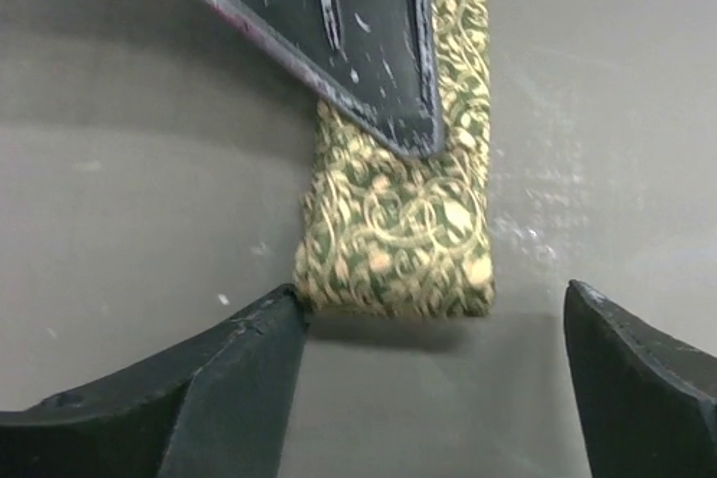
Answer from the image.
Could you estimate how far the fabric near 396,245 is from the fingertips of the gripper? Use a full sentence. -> The distance separating the fabric near 396,245 from the fingertips is 0.8 inches.
